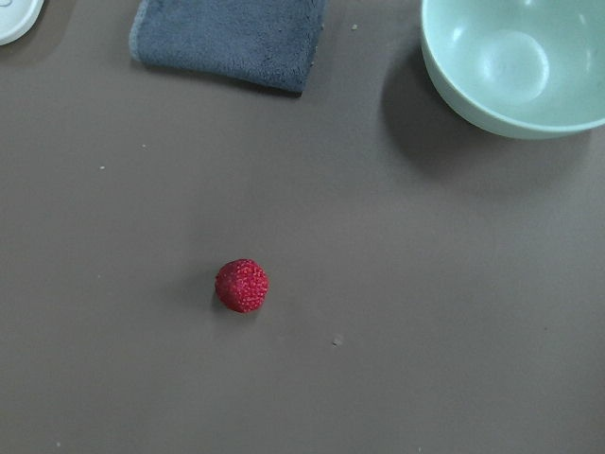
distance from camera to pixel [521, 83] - 284 millimetres
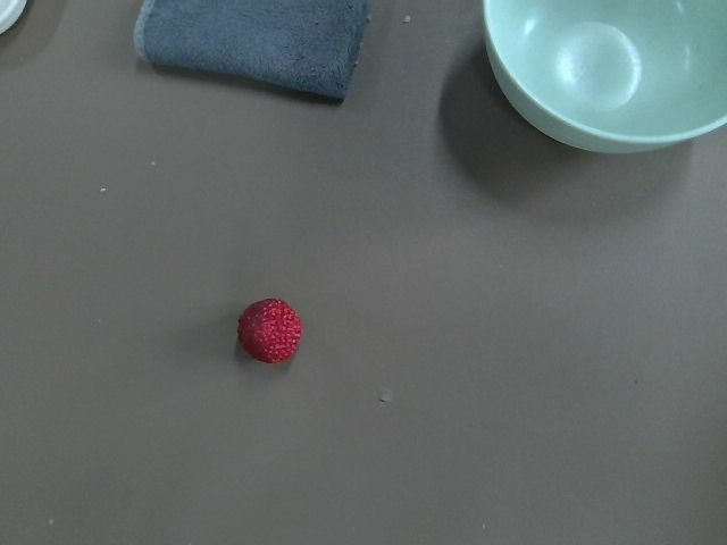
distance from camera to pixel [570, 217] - 277 millimetres
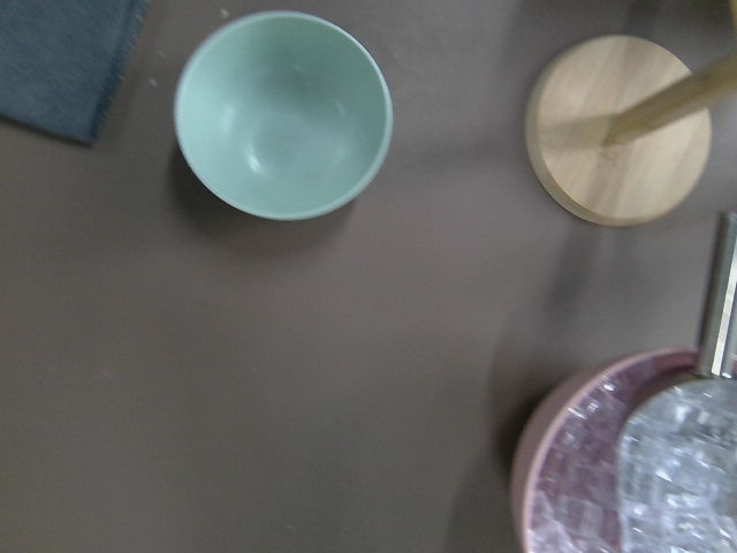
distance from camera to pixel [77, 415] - 367 millimetres
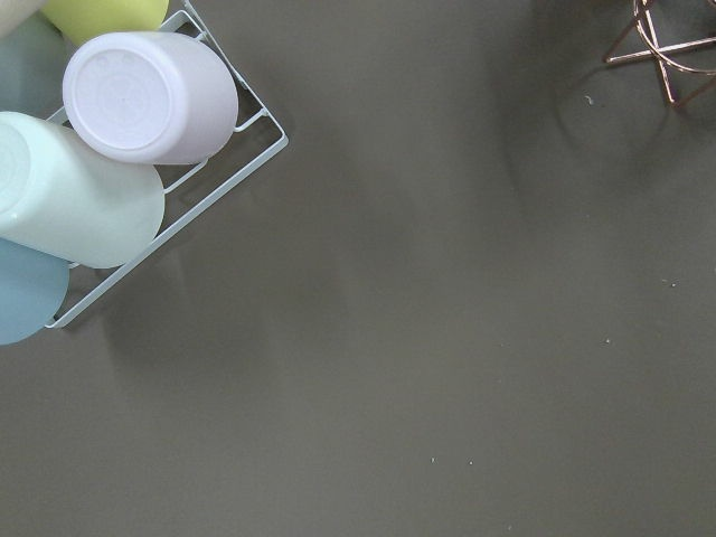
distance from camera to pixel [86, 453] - 391 millimetres
